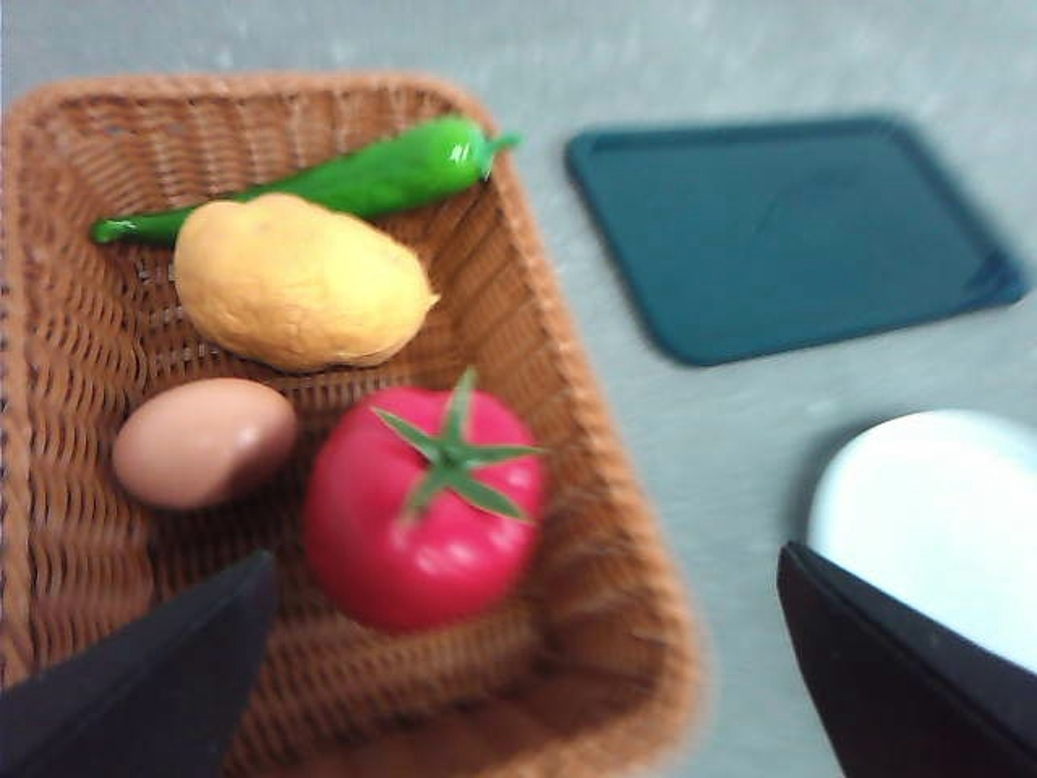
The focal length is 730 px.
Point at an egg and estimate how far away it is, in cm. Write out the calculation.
Position in the image: (204, 443)
Edges: (185, 384), (223, 499)
Apparent size = √((223 − 185)² + (499 − 384)²) = 121 px
Real size ≈ 4.2 cm
Depth = focal length × real size / apparent size = 730 × 4.2 / 121 = 25.3 cm
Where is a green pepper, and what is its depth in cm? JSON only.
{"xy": [349, 182], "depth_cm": 31.7}
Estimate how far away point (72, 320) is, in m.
0.27
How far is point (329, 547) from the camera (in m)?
0.23
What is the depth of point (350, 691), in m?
0.26
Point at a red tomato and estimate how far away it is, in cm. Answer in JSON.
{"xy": [425, 522], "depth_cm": 22.0}
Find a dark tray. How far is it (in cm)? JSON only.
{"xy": [789, 232], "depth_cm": 43.9}
